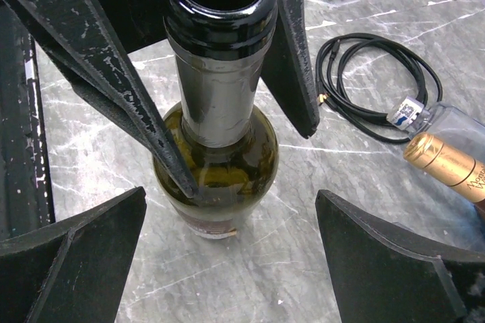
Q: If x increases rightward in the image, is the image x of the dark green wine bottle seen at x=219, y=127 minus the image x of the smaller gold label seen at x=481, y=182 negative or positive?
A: Negative.
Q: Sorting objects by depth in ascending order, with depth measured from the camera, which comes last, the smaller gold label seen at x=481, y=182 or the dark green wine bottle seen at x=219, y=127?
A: The smaller gold label.
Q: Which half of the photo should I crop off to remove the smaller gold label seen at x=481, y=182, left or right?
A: Right.
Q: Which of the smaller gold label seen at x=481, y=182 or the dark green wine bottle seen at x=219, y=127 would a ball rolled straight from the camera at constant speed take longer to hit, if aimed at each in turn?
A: The smaller gold label.
